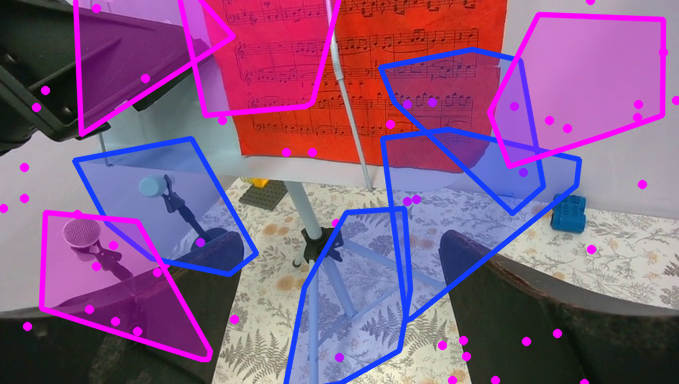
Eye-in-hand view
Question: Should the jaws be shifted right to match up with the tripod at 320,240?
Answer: No.

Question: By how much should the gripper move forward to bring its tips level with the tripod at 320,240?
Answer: About 17.4 cm along the axis.

